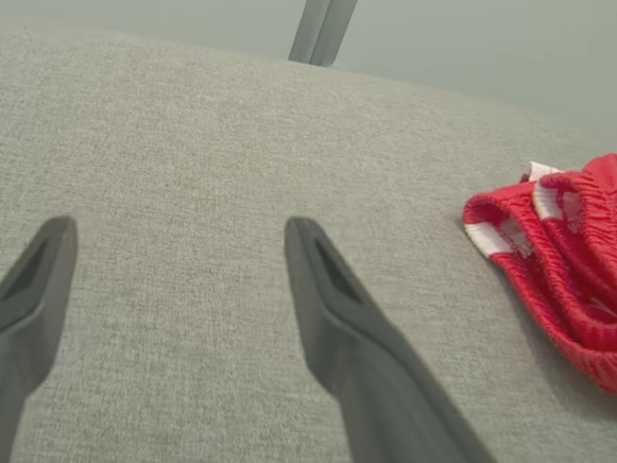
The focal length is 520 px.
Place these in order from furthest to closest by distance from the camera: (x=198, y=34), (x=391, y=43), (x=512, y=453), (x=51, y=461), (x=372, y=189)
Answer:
(x=391, y=43) > (x=198, y=34) > (x=372, y=189) > (x=512, y=453) > (x=51, y=461)

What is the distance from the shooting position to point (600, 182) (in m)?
0.273

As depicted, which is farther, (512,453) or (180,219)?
(180,219)

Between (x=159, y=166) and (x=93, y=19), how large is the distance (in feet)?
1.675

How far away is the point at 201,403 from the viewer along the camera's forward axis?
17.1 centimetres

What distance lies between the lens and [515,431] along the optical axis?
0.210m

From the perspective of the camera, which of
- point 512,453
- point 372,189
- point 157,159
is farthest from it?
point 372,189

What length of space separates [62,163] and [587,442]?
0.786ft

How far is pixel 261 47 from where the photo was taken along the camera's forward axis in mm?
715

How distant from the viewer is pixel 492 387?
0.219 m

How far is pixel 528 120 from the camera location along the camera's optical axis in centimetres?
45.7

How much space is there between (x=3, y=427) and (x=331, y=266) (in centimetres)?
5.9

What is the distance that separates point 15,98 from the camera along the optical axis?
25.4cm

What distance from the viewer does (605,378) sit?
217 mm

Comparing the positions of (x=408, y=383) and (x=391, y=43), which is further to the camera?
(x=391, y=43)

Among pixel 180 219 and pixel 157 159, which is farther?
pixel 157 159

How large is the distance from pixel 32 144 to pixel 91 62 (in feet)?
0.363

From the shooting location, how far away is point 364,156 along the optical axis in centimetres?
31.6

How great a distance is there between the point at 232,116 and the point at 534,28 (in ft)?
2.064

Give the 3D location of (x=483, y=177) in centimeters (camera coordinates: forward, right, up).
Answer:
(33.8, 9.9, 3.3)

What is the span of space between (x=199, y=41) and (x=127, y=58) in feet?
1.267

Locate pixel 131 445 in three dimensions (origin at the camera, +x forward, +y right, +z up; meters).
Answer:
(0.153, -0.053, -0.066)

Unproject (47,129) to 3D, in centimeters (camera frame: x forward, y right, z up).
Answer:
(24.2, -13.3, 5.4)
